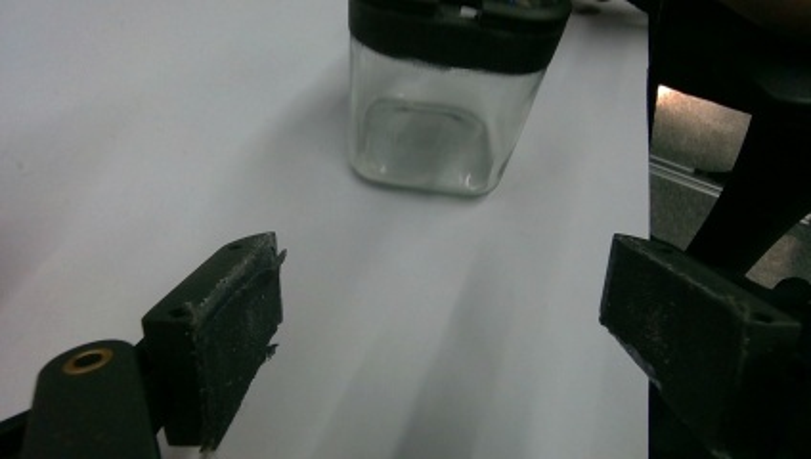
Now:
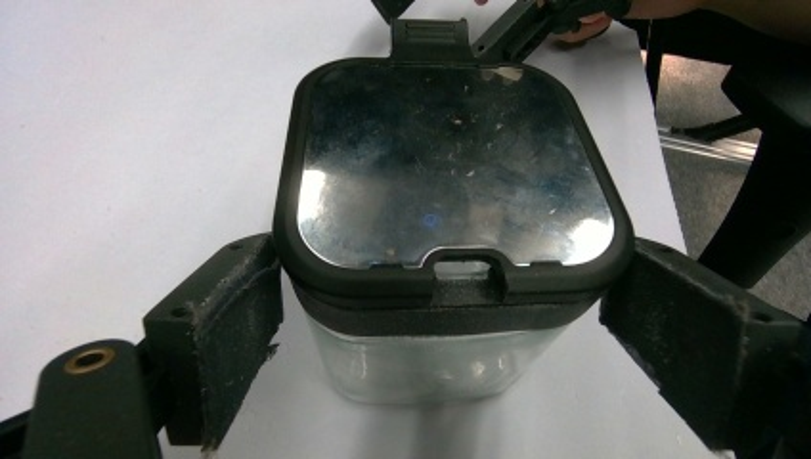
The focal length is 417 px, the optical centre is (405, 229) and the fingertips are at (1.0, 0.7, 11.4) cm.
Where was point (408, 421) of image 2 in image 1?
[407, 208]
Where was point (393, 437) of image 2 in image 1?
[393, 221]
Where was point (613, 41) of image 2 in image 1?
[625, 17]
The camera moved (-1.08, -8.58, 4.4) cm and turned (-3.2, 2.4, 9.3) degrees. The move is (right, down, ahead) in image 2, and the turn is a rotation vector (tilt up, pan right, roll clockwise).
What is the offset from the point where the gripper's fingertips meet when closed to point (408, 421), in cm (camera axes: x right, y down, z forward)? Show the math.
Match in image 1: (407, 208)
Lens distortion: small
Without the rotation = (407, 208) rotated by (3.2, -2.4, -9.3) degrees = (384, 186)
Disparity in y = 186 - 421 = -235 px
Pixels from centre = 186 - 229 = -43 px
Depth = (focal length * move down - pixels from centre * move ahead) / disparity = (417 * (-8.58) - (-43) * 4.4) / (-235) = (-3577.86 - (-189.2)) / (-235) = -3388.66 / (-235) = 14.4 cm
Right of the camera = (x - centre x) * depth / focal length = (408 - 405) * 14.4 / 417 = 0.1 cm
Down from the camera = (y - centre y) * depth / focal length = (421 - 229) * 14.4 / 417 = 6.6 cm
From the fingertips = (right, down, depth) - fingertips = (0.1, 6.6, 14.4) - (1.0, 0.7, 11.4) = (-0.9, 5.9, 3.0) cm
Between the fingers? no
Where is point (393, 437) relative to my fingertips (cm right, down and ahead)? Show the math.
Match in image 1: (393, 221)
Lens distortion: small
Without the rotation = (393, 221) rotated by (3.2, -2.4, -9.3) degrees = (372, 201)
Disparity in y = 201 - 437 = -236 px
Pixels from centre = 201 - 229 = -28 px
Depth = (focal length * move down - pixels from centre * move ahead) / disparity = (417 * (-8.58) - (-28) * 4.4) / (-236) = (-3577.86 - (-123.2)) / (-236) = -3454.66 / (-236) = 14.6 cm
Right of the camera = (x - centre x) * depth / focal length = (393 - 405) * 14.6 / 417 = -0.4 cm
Down from the camera = (y - centre y) * depth / focal length = (437 - 229) * 14.6 / 417 = 7.3 cm
From the fingertips = (right, down, depth) - fingertips = (-0.4, 7.3, 14.6) - (1.0, 0.7, 11.4) = (-1.4, 6.6, 3.2) cm
Between the fingers? no
